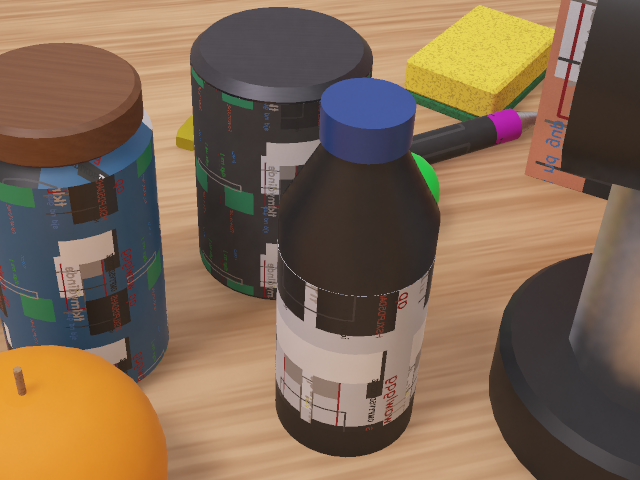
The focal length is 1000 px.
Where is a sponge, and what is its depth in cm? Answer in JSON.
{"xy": [480, 65], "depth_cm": 56.2}
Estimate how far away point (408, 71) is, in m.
0.568
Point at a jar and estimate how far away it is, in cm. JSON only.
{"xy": [79, 207], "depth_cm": 33.2}
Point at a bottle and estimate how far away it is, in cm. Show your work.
Pixel: (354, 274)
Edge pixels: (277, 265), (433, 269)
Size in pixels = √((433 − 277)² + (269 − 265)²) = 156 px
Real size ≈ 5.4 cm
Distance = focal length × real size / size in pixels = 1000 × 5.4 / 156 = 34.6 cm
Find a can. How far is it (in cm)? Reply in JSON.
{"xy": [260, 128], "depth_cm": 38.4}
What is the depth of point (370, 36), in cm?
63.8
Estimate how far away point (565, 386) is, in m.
0.367
